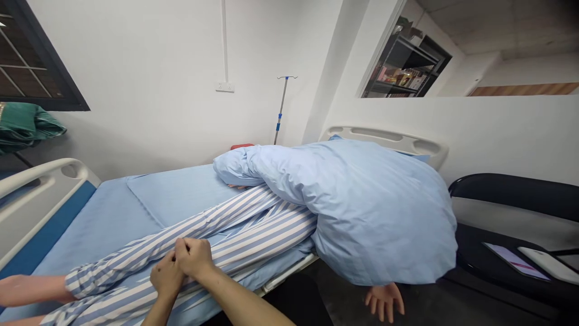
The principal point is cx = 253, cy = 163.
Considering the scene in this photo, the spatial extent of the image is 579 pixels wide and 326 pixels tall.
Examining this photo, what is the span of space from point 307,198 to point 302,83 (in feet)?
4.54

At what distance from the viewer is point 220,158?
2.687 ft

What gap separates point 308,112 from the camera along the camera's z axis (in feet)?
4.53

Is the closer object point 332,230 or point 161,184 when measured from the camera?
point 332,230

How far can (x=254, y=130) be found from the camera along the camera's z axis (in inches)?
60.62

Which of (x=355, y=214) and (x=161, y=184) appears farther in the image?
(x=161, y=184)

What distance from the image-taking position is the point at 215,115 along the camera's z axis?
1.33m

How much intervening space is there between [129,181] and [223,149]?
2.813 feet

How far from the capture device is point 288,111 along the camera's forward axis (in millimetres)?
1437

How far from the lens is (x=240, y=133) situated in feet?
4.90

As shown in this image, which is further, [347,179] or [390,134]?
[390,134]

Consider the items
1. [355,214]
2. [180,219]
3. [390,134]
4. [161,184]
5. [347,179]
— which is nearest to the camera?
[355,214]

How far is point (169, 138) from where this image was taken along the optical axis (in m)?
1.26

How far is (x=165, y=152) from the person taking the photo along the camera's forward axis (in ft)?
4.32

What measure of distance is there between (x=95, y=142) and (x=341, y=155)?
5.280 ft

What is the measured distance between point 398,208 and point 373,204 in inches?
2.45

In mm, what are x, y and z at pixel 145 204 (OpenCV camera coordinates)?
(-536, 272, 696)

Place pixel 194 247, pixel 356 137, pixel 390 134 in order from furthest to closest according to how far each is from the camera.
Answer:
1. pixel 356 137
2. pixel 390 134
3. pixel 194 247

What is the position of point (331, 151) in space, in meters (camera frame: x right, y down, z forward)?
(0.349, -0.063, 0.630)

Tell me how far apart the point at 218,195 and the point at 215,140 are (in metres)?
0.87

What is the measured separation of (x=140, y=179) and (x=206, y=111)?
89.9 cm

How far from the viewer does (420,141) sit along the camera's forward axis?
1.03m

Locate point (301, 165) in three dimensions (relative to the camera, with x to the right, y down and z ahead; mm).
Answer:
(171, 16, 504)
